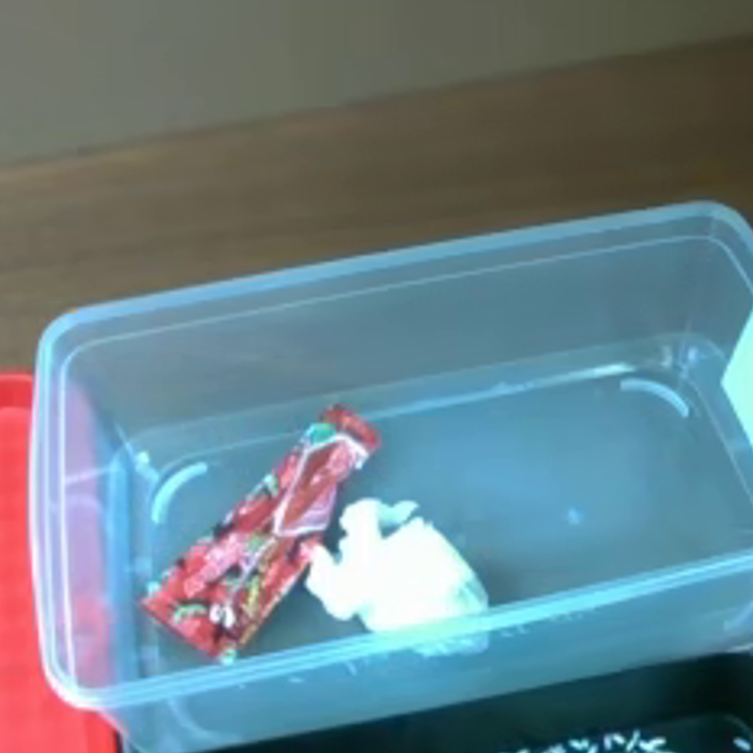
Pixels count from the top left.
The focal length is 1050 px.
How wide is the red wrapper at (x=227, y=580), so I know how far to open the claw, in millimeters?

45 millimeters.

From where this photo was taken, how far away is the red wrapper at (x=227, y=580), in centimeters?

46.1 centimeters.

